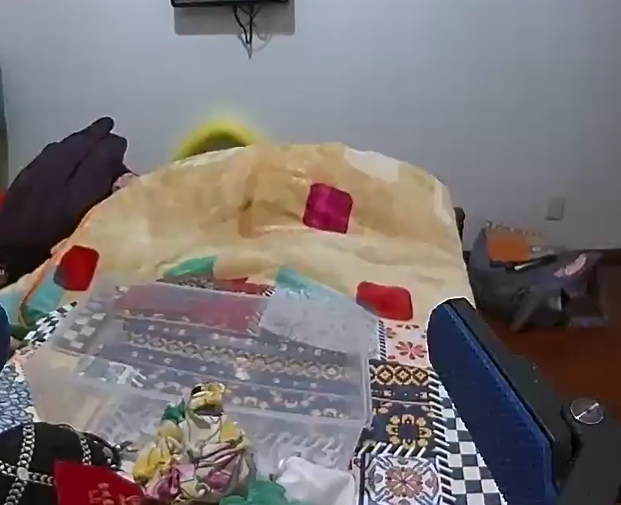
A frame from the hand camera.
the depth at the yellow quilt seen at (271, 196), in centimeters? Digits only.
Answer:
91.4
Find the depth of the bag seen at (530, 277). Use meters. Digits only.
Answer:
1.468
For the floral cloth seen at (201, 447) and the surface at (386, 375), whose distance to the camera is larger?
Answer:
surface at (386, 375)
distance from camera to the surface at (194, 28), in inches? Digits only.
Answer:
61.3
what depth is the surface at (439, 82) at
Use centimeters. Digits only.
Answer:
161.4
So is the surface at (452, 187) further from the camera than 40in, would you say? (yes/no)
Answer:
Yes.
